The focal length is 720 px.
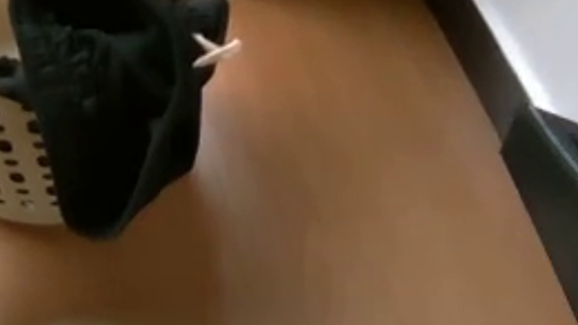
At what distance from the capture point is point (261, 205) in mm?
926

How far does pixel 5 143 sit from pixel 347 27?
1.912ft

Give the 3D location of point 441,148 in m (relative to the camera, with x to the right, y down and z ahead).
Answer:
(0.202, -0.019, 1.013)

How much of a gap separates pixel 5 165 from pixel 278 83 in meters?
0.44

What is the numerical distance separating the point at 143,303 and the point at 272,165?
0.834 feet

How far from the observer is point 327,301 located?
0.88m

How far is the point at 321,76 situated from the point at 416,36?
16.8 centimetres

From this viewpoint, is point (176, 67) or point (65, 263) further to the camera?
point (65, 263)

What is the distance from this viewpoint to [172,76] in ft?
1.70

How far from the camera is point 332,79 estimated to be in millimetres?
1015

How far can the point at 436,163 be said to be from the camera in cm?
100.0

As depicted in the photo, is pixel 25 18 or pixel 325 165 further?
pixel 325 165

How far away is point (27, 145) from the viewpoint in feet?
2.02

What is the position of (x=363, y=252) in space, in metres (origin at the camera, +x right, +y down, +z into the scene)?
(0.090, 0.113, 0.923)

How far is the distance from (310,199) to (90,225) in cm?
44.1

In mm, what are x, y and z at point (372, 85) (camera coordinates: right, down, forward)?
(113, -107, 1032)

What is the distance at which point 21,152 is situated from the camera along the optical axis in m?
0.62

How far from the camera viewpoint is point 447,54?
106.4cm

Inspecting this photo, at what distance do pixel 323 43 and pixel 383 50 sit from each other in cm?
9.0

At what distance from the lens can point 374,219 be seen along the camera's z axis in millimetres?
943

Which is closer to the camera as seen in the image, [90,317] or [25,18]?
[25,18]
